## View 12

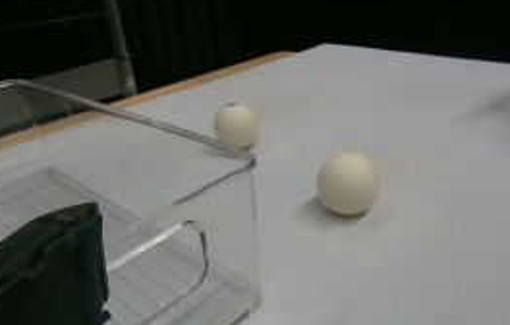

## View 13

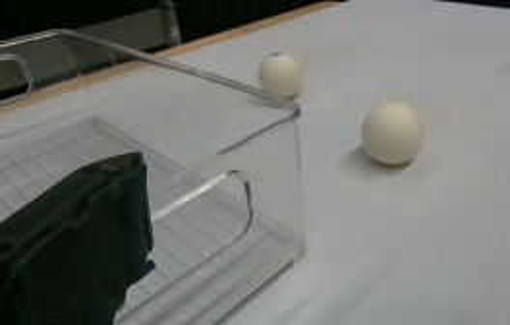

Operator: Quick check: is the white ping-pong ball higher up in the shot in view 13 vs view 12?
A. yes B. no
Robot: A.
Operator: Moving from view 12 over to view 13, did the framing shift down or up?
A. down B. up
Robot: A.
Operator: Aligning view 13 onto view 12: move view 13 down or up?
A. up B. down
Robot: B.
